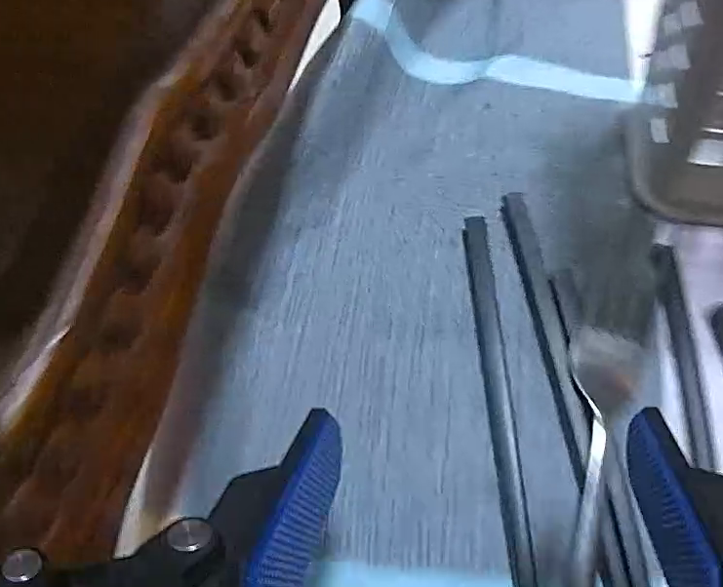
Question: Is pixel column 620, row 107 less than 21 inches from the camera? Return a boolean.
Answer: true

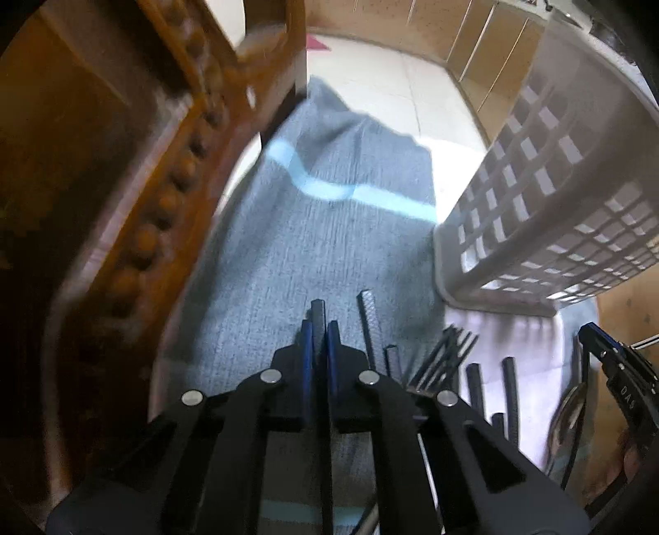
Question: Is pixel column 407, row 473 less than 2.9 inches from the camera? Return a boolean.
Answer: true

